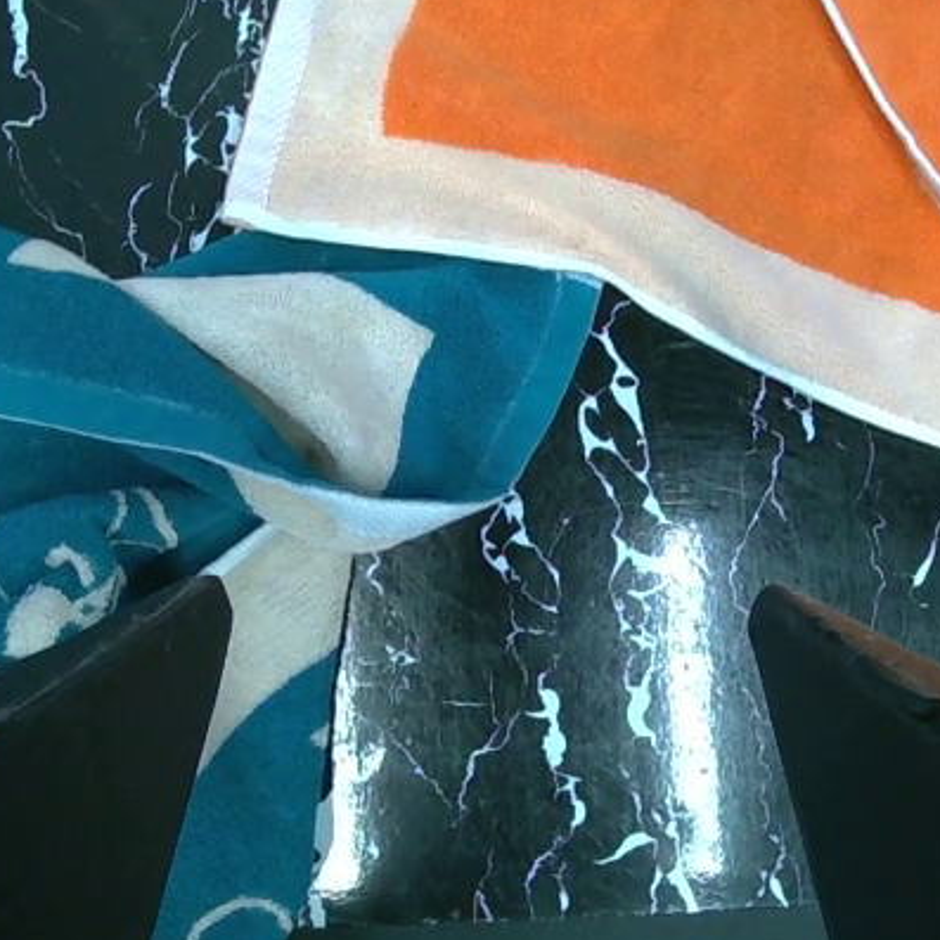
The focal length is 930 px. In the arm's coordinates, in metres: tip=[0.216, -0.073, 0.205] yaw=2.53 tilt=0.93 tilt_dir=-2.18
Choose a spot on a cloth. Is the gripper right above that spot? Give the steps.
Cloth: at (43, 439)
Spot straight below the gripper: (493, 577)
Gap right in the image ≈ -0.155 m
Gap up in the image ≈ 0.045 m
Image right, in the arm's axes = (cos(yaw), sin(yaw)) = (cos(2.53), sin(2.53)) = (-0.819, 0.574)
Image up, in the arm's axes = (-sin(yaw), cos(yaw)) = (-0.574, -0.819)
Move = gap right × image right + gap up × image up = -0.155 × (-0.819, 0.574) + 0.045 × (-0.574, -0.819) = (0.101, -0.126) m
Goal = tip + move = (0.216, -0.073) + (0.101, -0.126) = (0.317, -0.199) m
Distance to move = √(0.101² + (-0.126)²) = 0.161 m
Lined up (within 0.02 m)? 0.161 ≥ 0.02, so no
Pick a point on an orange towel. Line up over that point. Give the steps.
Orange towel: at (922, 162)
Spot straight below the gripper: (493, 577)
Gap right in the image ≈ 0.156 m
Gap up in the image ≈ 0.156 m
Image right, in the arm's axes = (cos(yaw), sin(yaw)) = (cos(2.53), sin(2.53)) = (-0.819, 0.574)
Image up, in the arm's axes = (-sin(yaw), cos(yaw)) = (-0.574, -0.819)
Move = gap right × image right + gap up × image up = 0.156 × (-0.819, 0.574) + 0.156 × (-0.574, -0.819) = (-0.217, -0.038) m
Goal = tip + move = (0.216, -0.073) + (-0.217, -0.038) = (-0.001, -0.111) m
Distance to move = √((-0.217)² + (-0.038)²) = 0.220 m
Lined up before the move (within 0.02 m)? 0.220 ≥ 0.02, so no
